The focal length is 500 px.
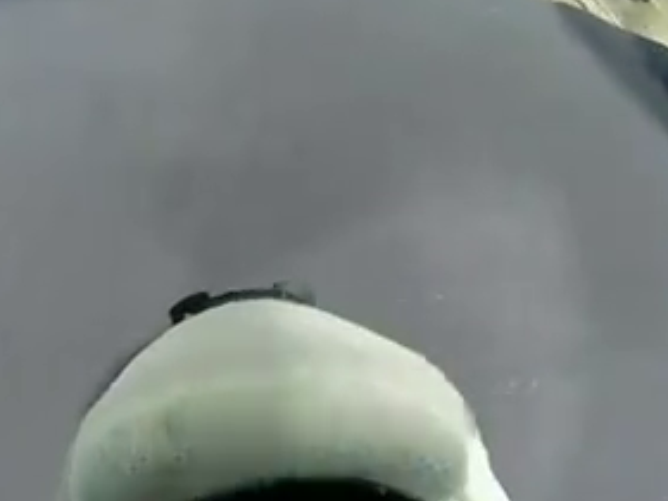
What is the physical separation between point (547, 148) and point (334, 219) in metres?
0.109

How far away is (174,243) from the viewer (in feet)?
0.558

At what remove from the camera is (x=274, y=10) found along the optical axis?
0.221m

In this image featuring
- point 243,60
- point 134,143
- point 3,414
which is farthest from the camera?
point 243,60

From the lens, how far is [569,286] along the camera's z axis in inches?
7.37

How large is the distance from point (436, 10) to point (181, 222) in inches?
6.73

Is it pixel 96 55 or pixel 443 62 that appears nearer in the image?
pixel 96 55

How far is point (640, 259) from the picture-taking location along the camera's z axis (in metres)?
0.199

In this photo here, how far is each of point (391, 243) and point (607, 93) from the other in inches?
6.45

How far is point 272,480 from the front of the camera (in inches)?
3.09

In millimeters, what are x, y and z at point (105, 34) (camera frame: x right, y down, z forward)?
(-106, -103, 203)

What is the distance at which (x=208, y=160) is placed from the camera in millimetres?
184

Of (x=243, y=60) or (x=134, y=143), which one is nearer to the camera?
(x=134, y=143)

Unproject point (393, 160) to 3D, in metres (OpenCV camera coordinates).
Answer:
(0.024, -0.036, 0.196)

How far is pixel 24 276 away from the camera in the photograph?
6.15 inches

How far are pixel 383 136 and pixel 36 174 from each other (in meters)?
0.141

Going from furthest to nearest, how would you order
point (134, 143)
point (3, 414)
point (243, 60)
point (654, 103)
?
point (654, 103), point (243, 60), point (134, 143), point (3, 414)

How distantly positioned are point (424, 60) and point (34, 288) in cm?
19.2

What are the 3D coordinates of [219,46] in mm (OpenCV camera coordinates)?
(-50, -92, 208)

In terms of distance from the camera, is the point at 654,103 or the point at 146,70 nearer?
the point at 146,70

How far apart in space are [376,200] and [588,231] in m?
0.096

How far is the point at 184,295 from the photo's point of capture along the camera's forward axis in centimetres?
16.4

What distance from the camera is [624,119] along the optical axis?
0.232 m
